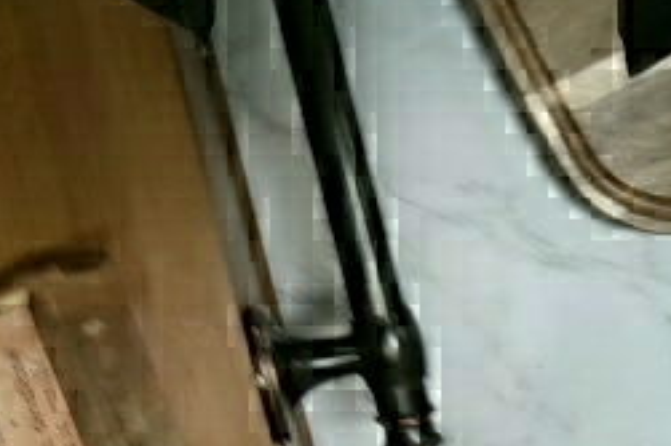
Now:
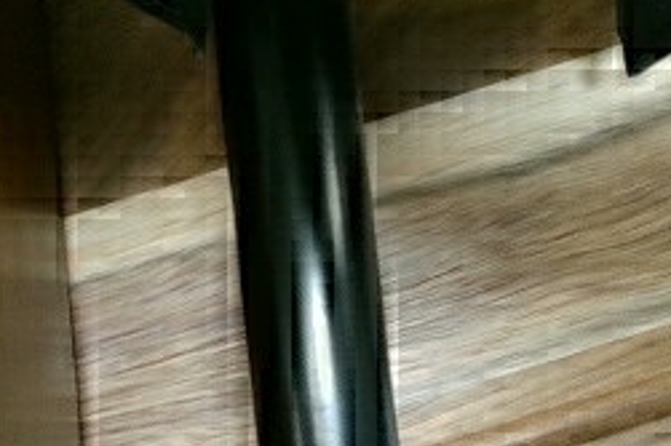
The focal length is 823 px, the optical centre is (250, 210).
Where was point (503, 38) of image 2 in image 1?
out of view
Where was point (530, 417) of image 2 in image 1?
out of view
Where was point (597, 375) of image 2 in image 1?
out of view
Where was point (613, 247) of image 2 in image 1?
out of view
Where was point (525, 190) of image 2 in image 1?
out of view
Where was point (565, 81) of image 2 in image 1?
out of view
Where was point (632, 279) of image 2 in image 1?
out of view
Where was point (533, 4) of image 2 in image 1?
out of view
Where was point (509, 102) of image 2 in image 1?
out of view
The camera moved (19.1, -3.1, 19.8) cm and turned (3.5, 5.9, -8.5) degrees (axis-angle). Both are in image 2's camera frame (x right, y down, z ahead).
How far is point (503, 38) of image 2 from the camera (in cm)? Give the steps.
Same point in image 1: out of view, so can't triangulate
Depth ≈ 18.9 cm
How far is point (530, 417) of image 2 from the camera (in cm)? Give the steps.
Same point in image 1: out of view, so can't triangulate
Depth ≈ 19.0 cm
